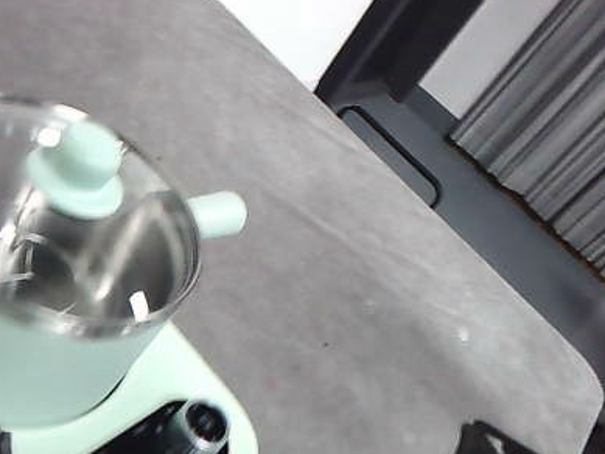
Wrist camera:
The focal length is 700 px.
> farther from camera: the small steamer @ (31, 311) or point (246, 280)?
Point (246, 280) is the more distant one.
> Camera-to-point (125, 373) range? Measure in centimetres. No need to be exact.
It's roughly 38 cm from the lens.
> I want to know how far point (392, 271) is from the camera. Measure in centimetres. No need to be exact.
About 79 cm.
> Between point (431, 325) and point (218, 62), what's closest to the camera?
Point (431, 325).
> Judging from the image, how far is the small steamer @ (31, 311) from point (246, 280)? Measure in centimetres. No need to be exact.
Roughly 35 cm in a straight line.
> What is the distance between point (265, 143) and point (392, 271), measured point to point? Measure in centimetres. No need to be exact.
That's roughly 21 cm.
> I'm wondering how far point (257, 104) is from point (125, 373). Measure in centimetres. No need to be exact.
Close to 56 cm.
